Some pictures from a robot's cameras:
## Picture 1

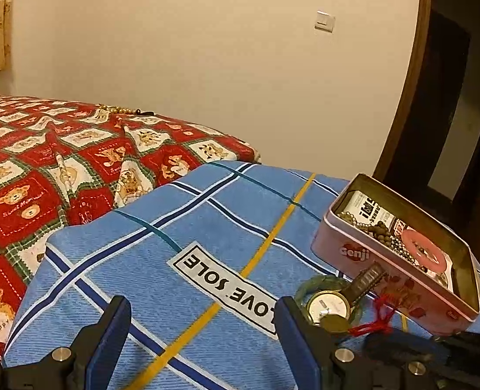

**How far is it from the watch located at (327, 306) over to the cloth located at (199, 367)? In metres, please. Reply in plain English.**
Best guess: 0.104 metres.

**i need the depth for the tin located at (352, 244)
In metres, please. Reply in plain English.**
Roughly 0.225 metres from the viewpoint.

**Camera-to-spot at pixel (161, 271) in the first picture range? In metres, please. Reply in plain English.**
Estimated at 0.175 metres.

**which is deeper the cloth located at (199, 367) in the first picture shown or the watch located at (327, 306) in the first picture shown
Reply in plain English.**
The watch is further.

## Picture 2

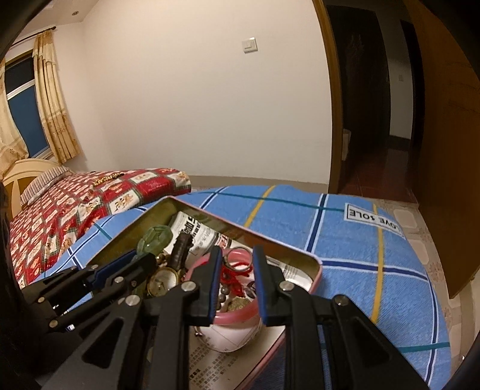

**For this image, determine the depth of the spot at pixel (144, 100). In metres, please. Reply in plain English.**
Depth: 1.267 metres.

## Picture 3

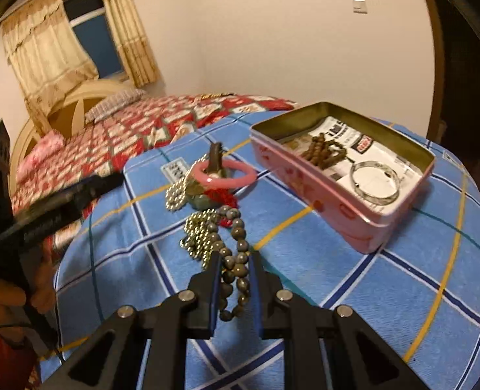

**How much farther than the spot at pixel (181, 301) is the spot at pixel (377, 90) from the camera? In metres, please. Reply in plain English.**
The spot at pixel (377, 90) is farther by 0.798 metres.

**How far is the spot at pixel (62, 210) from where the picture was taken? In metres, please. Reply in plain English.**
Looks like 0.088 metres.

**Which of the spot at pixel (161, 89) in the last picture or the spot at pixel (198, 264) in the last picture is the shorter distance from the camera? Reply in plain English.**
That's the spot at pixel (198, 264) in the last picture.

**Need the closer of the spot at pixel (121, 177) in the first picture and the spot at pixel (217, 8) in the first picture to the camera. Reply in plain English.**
Pretty sure it's the spot at pixel (121, 177) in the first picture.

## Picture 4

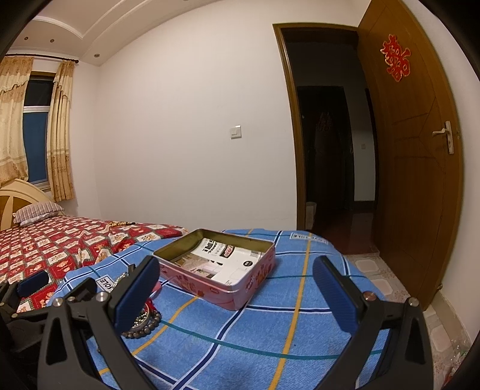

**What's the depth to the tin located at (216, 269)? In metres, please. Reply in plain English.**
I'd estimate 0.342 metres.

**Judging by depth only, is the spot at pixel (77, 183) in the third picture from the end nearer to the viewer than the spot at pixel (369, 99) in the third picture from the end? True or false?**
True.

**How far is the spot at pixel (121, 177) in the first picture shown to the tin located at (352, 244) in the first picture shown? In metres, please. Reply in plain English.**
Just about 0.250 metres.

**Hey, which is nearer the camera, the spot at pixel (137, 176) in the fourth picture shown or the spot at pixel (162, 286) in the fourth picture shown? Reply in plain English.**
The nearer one is the spot at pixel (162, 286) in the fourth picture shown.

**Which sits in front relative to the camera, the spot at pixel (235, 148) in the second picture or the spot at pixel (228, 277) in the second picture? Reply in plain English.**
It looks like the spot at pixel (228, 277) in the second picture is nearer.

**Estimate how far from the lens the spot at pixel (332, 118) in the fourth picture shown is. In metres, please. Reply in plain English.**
2.351 metres.

